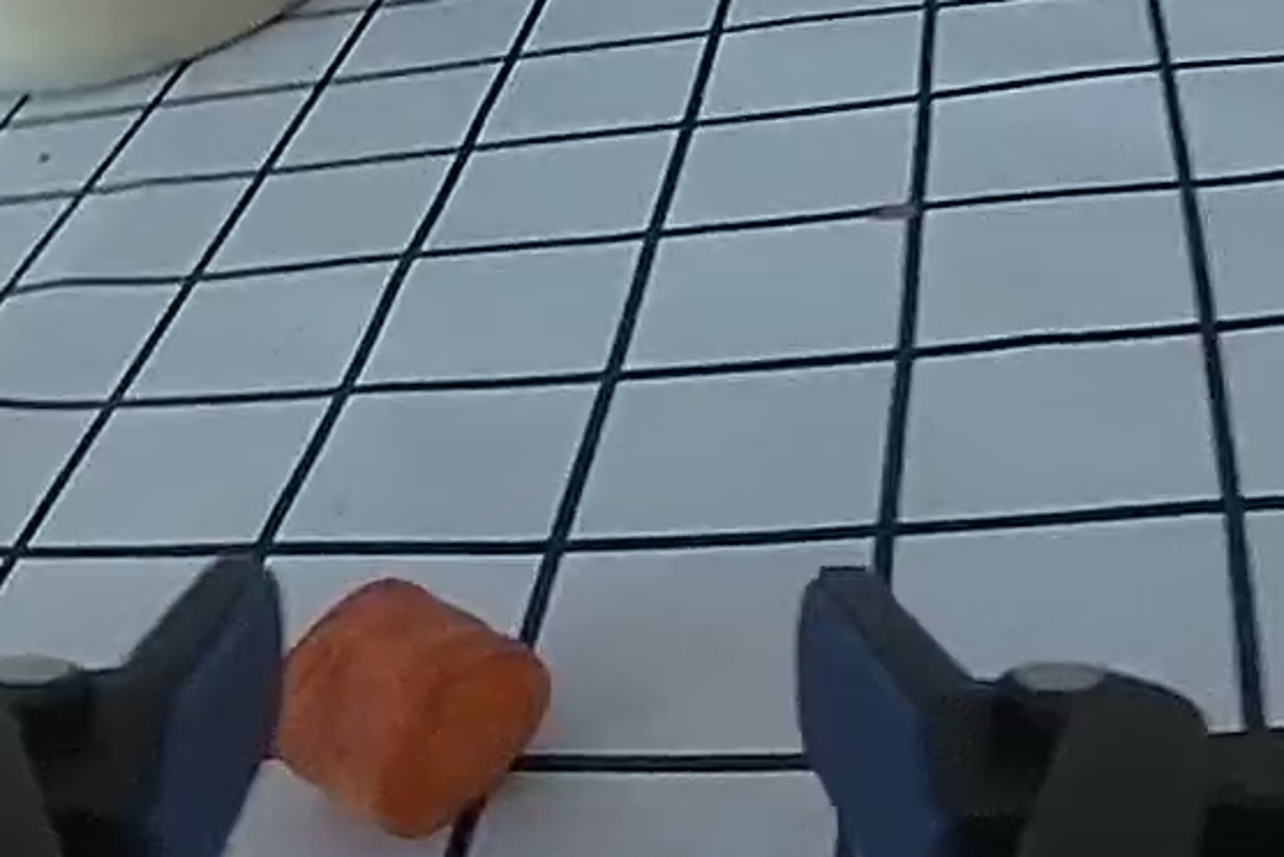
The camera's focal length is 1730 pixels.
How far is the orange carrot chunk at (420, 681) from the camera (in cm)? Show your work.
Physical size ≈ 2.7 cm
Edges: (345, 806), (463, 610)
Size in pixels = √((463 − 345)² + (806 − 610)²) = 229 px
Distance = focal length × physical size / size in pixels = 1730 × 2.7 / 229 = 20.4 cm
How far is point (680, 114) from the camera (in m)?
0.34
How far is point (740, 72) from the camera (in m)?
0.35
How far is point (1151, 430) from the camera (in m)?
0.23
